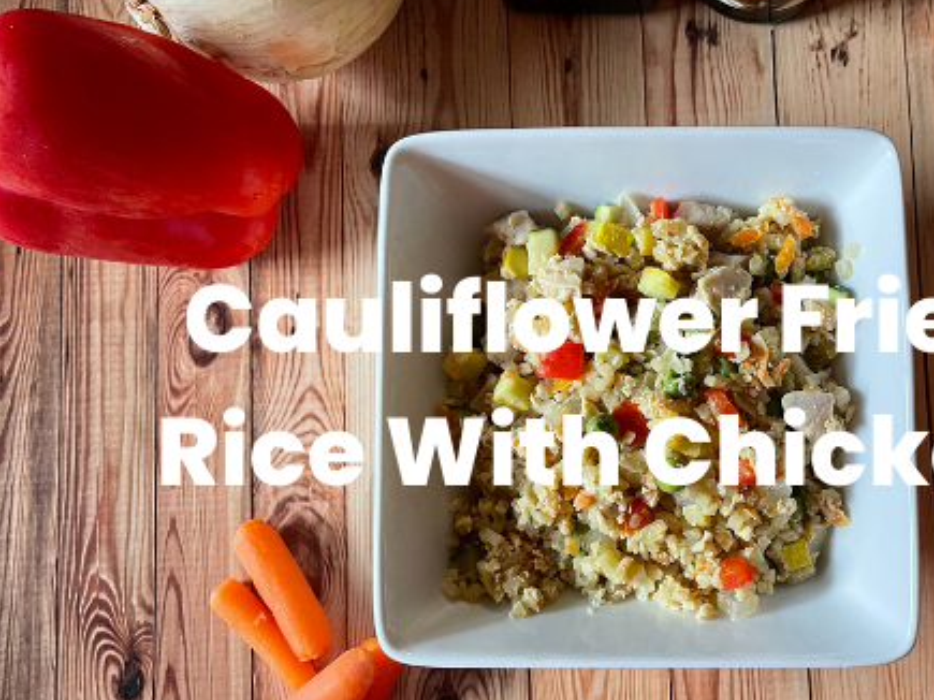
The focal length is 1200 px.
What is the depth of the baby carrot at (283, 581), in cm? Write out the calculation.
Endpoints: (243, 523), (324, 656)
True span ~ 5.8 cm
Apparent span = sqrt((324 - 243)**2 + (656 - 523)**2) = 156 px
Depth = focal length * true span / apparent span = 1200 * 5.8 / 156 = 44.6 cm
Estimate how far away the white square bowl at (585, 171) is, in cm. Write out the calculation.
Endpoints: (376, 397), (914, 397)
True span ~ 18.0 cm
Apparent span = 914 - 376 = 538 px
Depth = focal length * true span / apparent span = 1200 * 18.0 / 538 = 40.1 cm
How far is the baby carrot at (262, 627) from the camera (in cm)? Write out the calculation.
Endpoints: (218, 585), (309, 680)
True span ~ 4.9 cm
Apparent span = sqrt((309 - 218)**2 + (680 - 585)**2) = 132 px
Depth = focal length * true span / apparent span = 1200 * 4.9 / 132 = 44.5 cm
